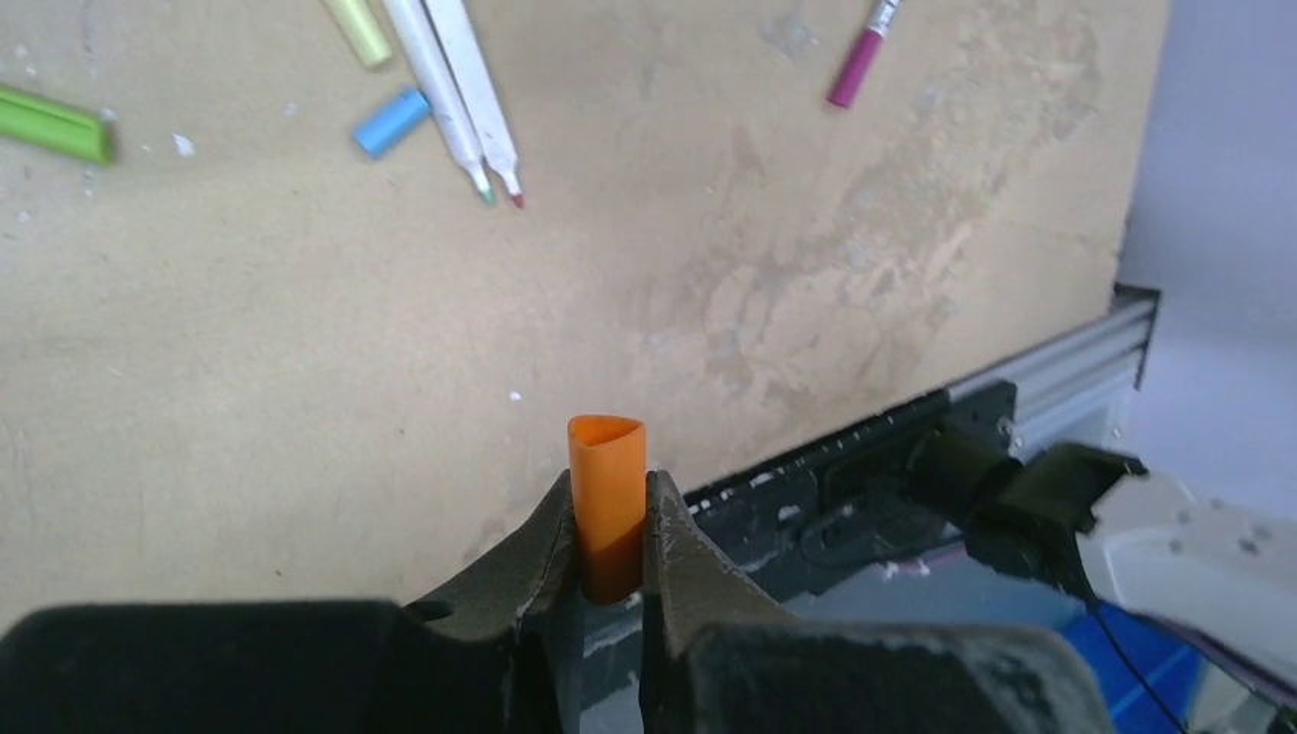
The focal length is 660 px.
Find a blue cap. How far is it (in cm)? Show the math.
Location: (407, 110)
Opposite edges: (361, 147), (423, 97)
Size in the image = sqrt((423 - 361)**2 + (147 - 97)**2) = 80 px
Actual size ~ 3.1 cm
Depth = focal length * actual size / size in the image = 660 * 3.1 / 80 = 25.6 cm
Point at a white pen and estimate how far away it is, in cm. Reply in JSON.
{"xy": [430, 77], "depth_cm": 25.2}
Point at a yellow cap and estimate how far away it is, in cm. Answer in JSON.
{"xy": [370, 38], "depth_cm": 24.1}
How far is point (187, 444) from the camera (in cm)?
26.3
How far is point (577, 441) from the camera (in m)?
0.10
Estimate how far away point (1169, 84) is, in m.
0.52
